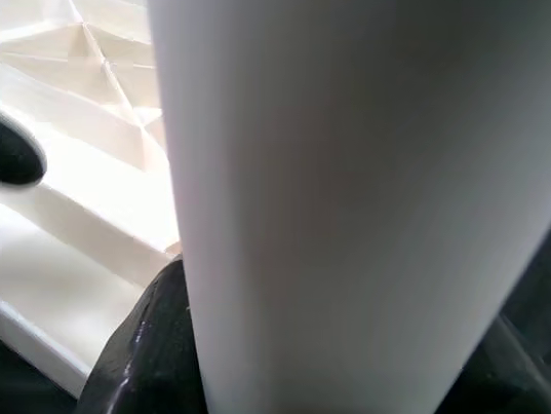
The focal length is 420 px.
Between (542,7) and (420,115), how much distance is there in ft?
0.044

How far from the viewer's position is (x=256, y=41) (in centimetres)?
4.0

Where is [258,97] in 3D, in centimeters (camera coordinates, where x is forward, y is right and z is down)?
(4.3, -0.2, -1.1)

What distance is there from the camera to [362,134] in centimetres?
4.2

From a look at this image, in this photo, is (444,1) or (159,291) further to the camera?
(159,291)

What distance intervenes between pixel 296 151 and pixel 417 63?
0.014 m

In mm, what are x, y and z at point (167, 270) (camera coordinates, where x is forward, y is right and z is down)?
(73, -19, 11)

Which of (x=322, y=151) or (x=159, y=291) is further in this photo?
(x=159, y=291)

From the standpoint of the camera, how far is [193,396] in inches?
2.24

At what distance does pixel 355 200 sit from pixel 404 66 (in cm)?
1.4

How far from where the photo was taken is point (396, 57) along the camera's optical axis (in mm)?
39

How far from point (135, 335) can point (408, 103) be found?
47mm

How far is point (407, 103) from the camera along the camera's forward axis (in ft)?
0.133

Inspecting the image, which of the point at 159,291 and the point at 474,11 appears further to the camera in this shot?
the point at 159,291

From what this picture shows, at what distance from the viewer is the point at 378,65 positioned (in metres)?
0.039

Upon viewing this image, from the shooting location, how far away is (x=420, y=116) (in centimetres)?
4.1

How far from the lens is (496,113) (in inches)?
1.62

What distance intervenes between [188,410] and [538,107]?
5.6 cm

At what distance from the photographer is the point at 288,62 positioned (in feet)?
0.131

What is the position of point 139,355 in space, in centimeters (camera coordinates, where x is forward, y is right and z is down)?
(5.6, -1.9, 2.0)
